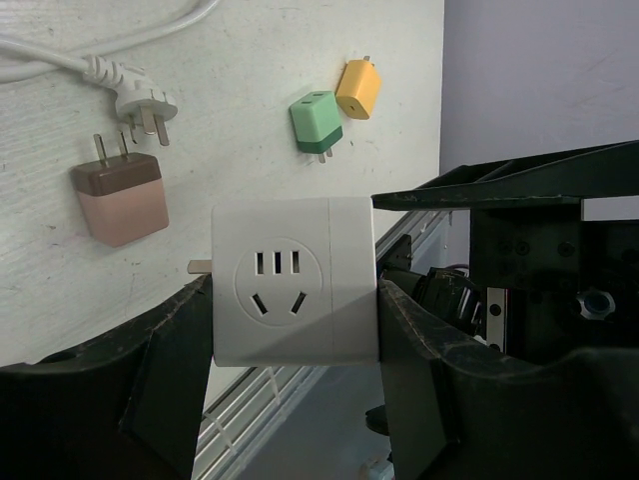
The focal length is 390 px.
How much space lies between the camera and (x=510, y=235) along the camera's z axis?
18.3 centimetres

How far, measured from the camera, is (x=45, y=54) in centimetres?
18.8

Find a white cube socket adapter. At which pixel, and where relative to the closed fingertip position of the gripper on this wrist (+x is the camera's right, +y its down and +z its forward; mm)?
(295, 291), offset (-1, 0, -14)

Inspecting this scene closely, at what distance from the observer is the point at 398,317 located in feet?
0.35

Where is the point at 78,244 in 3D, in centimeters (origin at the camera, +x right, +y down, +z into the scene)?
(-13.6, 0.0, 22.7)

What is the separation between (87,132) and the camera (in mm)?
217

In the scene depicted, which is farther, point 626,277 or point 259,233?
point 626,277

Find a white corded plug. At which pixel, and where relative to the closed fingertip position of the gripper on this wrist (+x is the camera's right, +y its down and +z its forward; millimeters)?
(135,94), offset (-91, -98, 62)

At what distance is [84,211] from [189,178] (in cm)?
7.5

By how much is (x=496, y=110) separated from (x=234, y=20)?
1.639ft

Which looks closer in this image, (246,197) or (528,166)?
(528,166)

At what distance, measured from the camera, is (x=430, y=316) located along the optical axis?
10.3cm

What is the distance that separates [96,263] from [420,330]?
21.4 centimetres

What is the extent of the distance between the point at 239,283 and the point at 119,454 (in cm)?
6.9

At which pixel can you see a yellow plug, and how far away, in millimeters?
(356, 87), 381 millimeters

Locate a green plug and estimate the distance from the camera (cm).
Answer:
(317, 122), 34.1 cm

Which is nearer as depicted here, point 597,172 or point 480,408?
point 480,408

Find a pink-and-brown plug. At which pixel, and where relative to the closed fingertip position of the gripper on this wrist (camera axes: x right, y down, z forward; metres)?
(119, 199), offset (-0.100, -0.041, 0.064)

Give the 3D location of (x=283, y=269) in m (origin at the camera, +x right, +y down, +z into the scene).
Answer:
(-0.010, 0.009, 0.137)

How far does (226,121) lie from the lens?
11.57 inches

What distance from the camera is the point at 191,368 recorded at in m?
0.12

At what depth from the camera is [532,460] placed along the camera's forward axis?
0.159 feet
